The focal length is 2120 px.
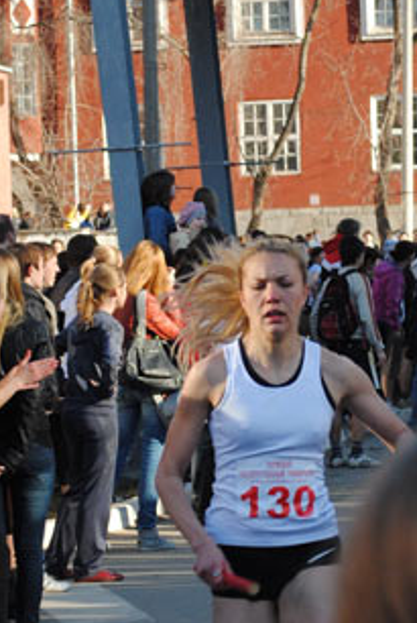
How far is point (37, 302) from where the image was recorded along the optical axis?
11406mm

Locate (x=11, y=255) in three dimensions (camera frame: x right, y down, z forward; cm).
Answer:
(-97, -27, 1045)

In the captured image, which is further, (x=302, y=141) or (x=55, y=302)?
(x=302, y=141)

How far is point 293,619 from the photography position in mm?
6303

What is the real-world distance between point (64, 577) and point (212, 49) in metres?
11.7

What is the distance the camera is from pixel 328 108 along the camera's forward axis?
68.0m

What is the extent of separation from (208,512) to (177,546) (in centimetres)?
824

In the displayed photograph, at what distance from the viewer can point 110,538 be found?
15439 mm

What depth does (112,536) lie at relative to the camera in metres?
15.6

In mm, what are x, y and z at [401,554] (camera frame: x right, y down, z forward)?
(147, 185, 1606)

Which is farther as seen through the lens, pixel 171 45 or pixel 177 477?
pixel 171 45

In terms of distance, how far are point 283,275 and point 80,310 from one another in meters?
6.41

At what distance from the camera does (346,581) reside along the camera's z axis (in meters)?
1.66

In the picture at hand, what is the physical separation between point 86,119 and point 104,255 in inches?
2069

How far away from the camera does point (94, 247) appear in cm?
1586

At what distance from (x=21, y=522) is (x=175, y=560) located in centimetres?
376

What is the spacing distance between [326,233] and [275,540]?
62014 millimetres

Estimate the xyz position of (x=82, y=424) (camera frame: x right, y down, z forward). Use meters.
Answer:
(-0.76, 0.68, 12.79)

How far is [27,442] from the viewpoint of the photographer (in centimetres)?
1024

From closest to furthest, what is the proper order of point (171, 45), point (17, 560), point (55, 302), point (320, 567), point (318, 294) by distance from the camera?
point (320, 567) < point (17, 560) < point (55, 302) < point (318, 294) < point (171, 45)

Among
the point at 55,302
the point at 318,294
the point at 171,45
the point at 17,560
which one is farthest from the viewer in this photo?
the point at 171,45

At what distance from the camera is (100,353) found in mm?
12685

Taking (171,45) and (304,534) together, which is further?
(171,45)
